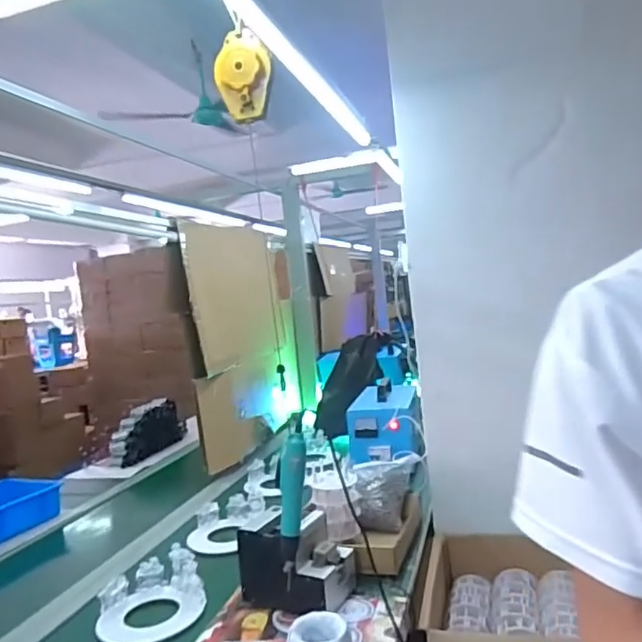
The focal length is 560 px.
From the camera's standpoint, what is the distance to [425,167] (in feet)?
4.80

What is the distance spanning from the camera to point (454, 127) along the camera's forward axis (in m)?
1.43

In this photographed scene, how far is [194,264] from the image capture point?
1850mm

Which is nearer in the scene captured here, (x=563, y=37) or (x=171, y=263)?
(x=563, y=37)

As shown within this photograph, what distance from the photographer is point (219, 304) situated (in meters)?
1.94

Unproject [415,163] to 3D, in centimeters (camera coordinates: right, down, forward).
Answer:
(24.6, -40.9, 146.4)

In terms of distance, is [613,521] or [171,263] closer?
[613,521]

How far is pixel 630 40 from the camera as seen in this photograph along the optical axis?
1225 mm

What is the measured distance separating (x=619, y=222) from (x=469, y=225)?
351 millimetres

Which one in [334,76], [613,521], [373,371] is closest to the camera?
[613,521]

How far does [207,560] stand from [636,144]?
139.0 centimetres

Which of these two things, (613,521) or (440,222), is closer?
(613,521)

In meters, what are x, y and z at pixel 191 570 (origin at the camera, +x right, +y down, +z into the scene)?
(-0.260, 0.500, 1.131)

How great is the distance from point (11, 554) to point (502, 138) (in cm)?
170.5

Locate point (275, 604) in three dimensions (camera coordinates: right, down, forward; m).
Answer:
(-0.086, 0.535, 1.064)

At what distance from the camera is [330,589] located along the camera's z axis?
102.0cm

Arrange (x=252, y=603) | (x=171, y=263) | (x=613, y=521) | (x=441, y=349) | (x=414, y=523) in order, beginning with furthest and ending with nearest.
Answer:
(x=171, y=263) > (x=441, y=349) > (x=414, y=523) > (x=252, y=603) > (x=613, y=521)

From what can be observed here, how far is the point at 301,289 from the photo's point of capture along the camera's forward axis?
2860 millimetres

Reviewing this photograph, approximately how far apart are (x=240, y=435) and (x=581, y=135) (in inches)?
56.68

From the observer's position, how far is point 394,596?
3.494 feet

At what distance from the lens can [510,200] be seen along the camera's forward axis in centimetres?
145.6

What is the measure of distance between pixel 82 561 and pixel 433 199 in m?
1.55

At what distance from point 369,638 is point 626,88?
1.25 meters
